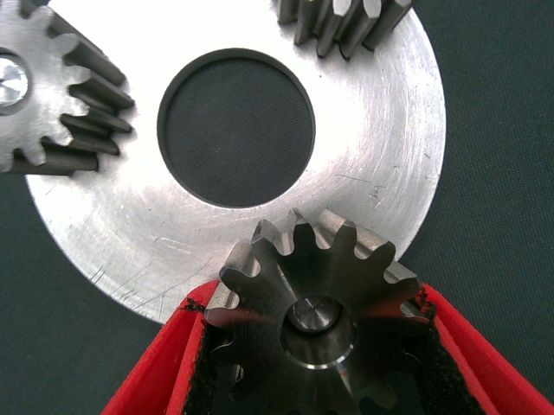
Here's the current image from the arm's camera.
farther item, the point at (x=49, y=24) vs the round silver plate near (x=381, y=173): round silver plate near (x=381, y=173)
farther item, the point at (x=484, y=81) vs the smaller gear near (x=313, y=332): point at (x=484, y=81)
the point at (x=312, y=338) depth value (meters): 0.076
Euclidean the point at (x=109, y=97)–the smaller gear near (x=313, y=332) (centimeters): 8.4
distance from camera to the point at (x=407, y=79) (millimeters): 108
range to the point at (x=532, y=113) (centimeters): 11.9
